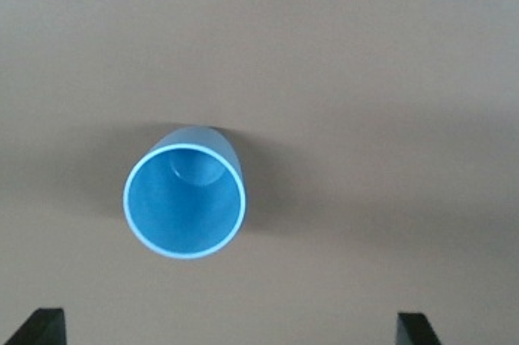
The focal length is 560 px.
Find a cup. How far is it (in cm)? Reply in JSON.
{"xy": [184, 199], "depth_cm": 44.8}
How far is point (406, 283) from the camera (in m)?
0.49
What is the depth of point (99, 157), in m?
0.47
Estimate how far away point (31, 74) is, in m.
0.45
